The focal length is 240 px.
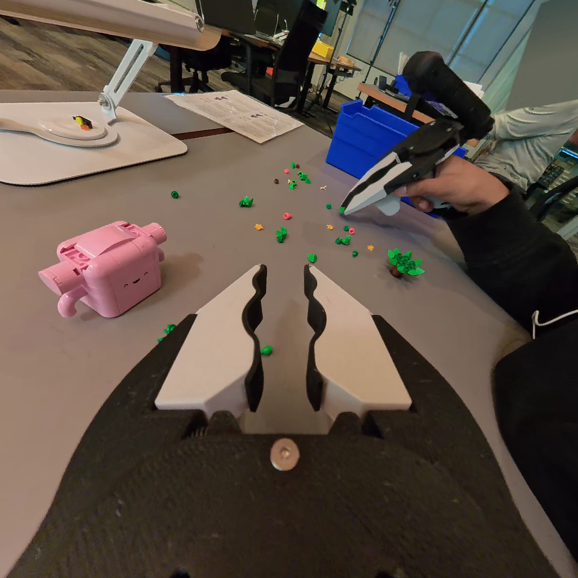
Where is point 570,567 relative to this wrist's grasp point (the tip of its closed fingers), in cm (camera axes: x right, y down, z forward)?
(18.2, 19.5, 0.5)

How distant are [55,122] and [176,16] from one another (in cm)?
18.7

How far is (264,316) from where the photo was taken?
213 millimetres

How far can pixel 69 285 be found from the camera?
138mm

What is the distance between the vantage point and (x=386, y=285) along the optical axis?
0.300 m

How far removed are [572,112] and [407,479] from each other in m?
2.106

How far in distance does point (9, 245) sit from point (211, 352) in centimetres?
21.9

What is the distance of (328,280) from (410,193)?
290 millimetres

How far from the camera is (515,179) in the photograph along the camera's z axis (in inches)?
58.87

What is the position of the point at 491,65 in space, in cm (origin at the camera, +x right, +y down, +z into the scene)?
(399.6, -439.9, 477.9)

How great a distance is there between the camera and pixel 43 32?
8.406 feet

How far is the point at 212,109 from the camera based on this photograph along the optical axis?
20.33 inches

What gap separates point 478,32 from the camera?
463.7 centimetres

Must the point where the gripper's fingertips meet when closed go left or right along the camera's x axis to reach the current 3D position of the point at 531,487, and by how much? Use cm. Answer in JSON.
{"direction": "right", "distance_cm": 18.4}

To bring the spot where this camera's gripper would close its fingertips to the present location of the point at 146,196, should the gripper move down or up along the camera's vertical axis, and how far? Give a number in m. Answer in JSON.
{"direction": "up", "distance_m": 0.088}

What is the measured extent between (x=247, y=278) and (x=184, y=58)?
2.962m

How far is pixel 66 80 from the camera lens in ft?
6.531

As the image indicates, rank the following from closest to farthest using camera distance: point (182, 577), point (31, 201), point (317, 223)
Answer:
point (182, 577)
point (31, 201)
point (317, 223)

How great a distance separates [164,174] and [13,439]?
0.957 feet

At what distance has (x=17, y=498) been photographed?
107 millimetres

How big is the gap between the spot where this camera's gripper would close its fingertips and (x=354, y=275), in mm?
162

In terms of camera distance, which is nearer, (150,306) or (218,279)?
(150,306)

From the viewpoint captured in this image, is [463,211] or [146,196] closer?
[146,196]

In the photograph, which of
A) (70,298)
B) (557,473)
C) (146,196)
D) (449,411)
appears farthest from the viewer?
(146,196)

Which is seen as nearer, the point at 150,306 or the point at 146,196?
the point at 150,306

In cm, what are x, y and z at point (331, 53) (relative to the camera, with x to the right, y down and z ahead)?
(57.4, -317.2, 327.0)

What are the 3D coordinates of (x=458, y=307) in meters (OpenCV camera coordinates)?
(0.221, 0.024, 0.317)
